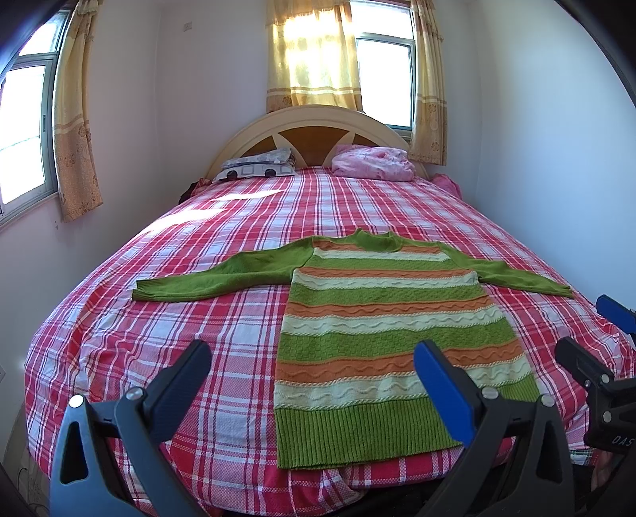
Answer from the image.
In camera coordinates, the cream arched headboard seen at <313, 119> has a depth of 166.3 cm.
In camera coordinates, point <234, 144> has a depth of 177.6 cm.
In camera coordinates, point <233, 399> has a depth of 26.9 cm.
In camera coordinates, point <276, 243> has a depth of 64.6 cm.
In camera coordinates, the red plaid sheet seen at <179, 318> has a depth of 39.4 cm.
In camera coordinates, point <154, 141> has a depth of 162.3 cm.
The patterned pillow seen at <258, 167> has a depth from the camera of 158.4 cm.
Measured from the camera, point <215, 206> is 102.9 cm away.
